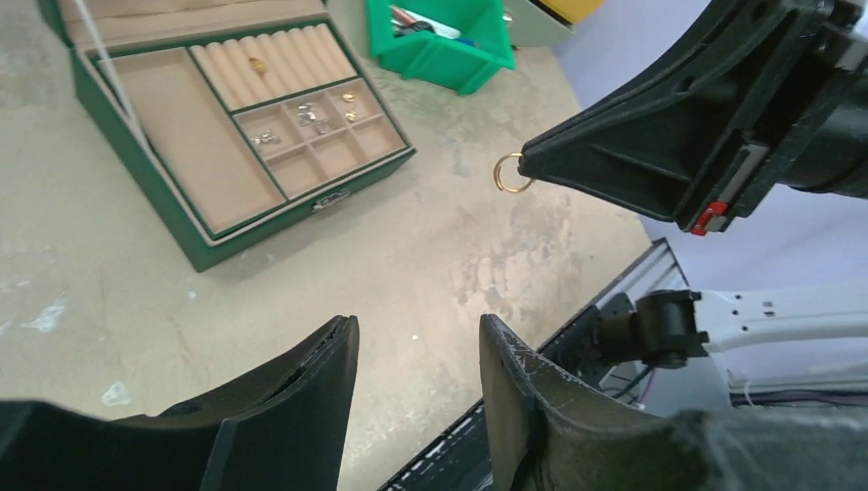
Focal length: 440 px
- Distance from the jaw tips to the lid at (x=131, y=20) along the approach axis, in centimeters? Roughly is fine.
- 27 centimeters
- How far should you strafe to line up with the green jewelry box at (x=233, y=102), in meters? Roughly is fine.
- left 0.16 meters
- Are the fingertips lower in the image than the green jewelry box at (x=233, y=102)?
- yes
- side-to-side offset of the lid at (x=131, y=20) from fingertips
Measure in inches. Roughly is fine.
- left 9 inches
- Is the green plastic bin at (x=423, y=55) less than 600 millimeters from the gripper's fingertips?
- yes
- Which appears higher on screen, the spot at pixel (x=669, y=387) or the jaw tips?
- the jaw tips
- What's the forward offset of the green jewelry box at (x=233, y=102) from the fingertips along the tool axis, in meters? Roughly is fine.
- 0.25 meters
